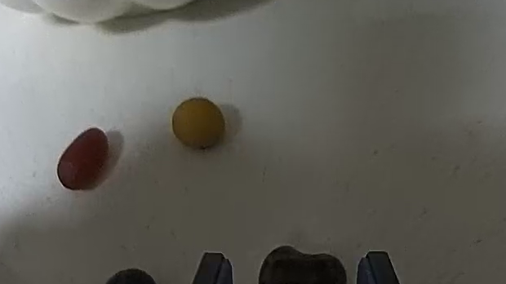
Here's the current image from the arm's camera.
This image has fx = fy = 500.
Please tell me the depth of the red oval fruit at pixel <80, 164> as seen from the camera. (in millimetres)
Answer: 210 millimetres.
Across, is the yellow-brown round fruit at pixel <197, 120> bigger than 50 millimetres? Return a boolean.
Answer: False
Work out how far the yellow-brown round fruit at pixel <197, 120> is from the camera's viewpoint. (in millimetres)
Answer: 214 millimetres.
